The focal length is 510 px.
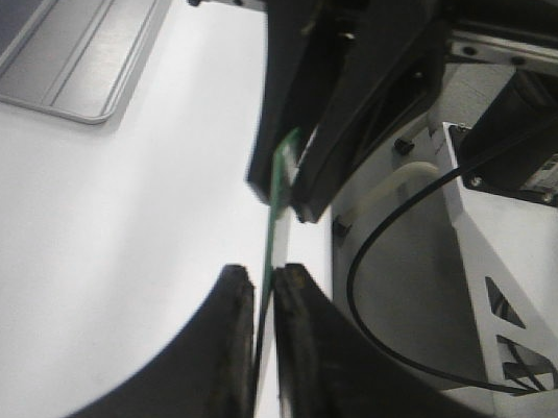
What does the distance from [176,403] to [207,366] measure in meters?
0.01

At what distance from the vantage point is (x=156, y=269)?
0.33 meters

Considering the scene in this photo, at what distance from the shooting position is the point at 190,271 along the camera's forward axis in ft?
1.10

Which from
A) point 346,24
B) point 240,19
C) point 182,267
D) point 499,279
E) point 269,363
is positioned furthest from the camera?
point 240,19

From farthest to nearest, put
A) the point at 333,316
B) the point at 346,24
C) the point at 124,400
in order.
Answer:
the point at 346,24 → the point at 333,316 → the point at 124,400

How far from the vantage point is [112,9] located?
1.557ft

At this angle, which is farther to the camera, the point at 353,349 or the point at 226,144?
the point at 226,144

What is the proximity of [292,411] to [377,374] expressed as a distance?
2.1 centimetres

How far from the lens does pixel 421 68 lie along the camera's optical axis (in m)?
0.18

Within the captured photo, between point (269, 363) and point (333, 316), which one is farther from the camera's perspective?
point (269, 363)

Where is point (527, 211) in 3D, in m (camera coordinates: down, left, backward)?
(0.001, -0.227, -0.482)

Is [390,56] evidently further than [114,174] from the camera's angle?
No

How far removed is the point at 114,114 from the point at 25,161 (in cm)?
7.9

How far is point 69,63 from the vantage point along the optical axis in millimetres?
416

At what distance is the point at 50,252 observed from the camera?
1.036 ft

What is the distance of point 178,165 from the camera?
0.39 meters

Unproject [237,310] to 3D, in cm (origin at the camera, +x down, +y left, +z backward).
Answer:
(2.0, 0.8, -10.0)

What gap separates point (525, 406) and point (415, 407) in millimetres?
534

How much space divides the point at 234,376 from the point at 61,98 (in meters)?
0.36

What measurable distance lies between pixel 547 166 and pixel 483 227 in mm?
73

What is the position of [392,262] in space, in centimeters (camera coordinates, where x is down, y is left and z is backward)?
(13.8, -29.6, -135.6)

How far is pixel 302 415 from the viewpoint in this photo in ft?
0.26

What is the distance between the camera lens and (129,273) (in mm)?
323
